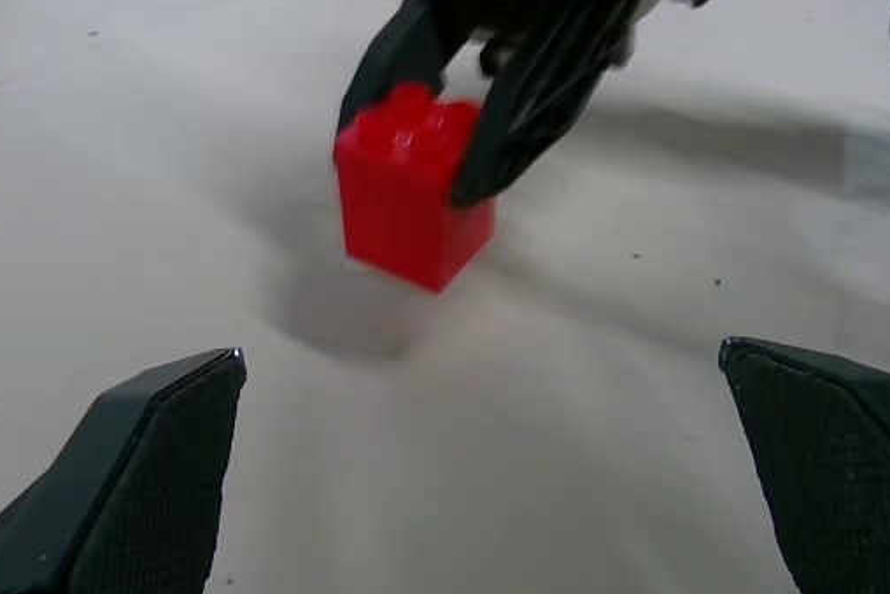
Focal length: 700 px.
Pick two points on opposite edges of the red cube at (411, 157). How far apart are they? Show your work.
Physical size: about 5.6 cm
Opposite edges: (403, 86), (427, 288)
Size in pixels = sqrt((427 - 403)^2 + (288 - 86)^2) = 203 px
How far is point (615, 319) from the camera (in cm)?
21.4
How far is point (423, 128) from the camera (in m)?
0.179
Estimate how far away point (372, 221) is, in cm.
19.0
